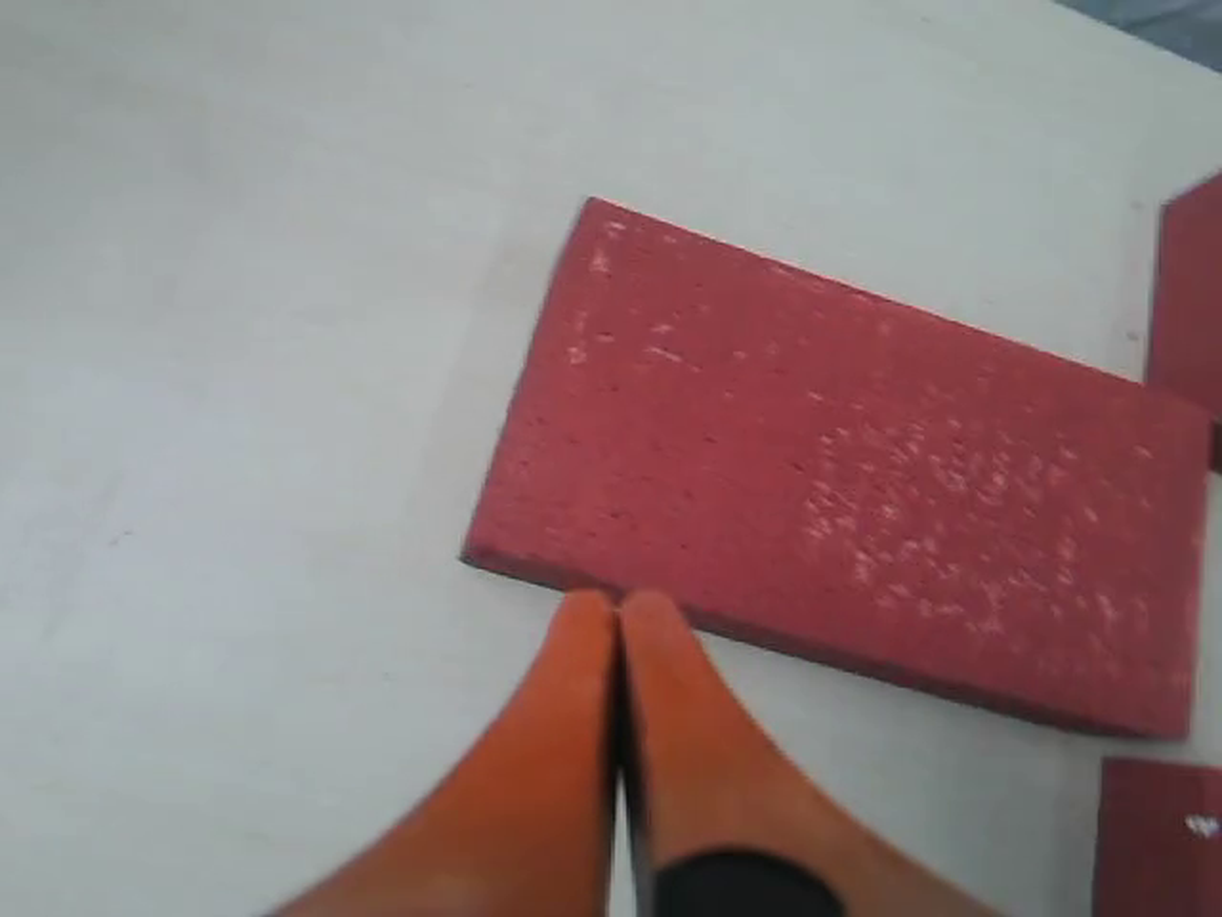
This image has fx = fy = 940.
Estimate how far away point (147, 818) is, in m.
0.274
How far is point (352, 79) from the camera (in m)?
0.349
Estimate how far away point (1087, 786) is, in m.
0.347
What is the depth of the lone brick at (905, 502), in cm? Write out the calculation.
True size ≈ 23.8 cm
Edge pixels: (522, 377), (1195, 598)
Size in the image = sqrt((1195 - 522)^2 + (598 - 377)^2) = 708 px
Distance = focal length * true size / size in the image = 940 * 23.8 / 708 = 31.6 cm
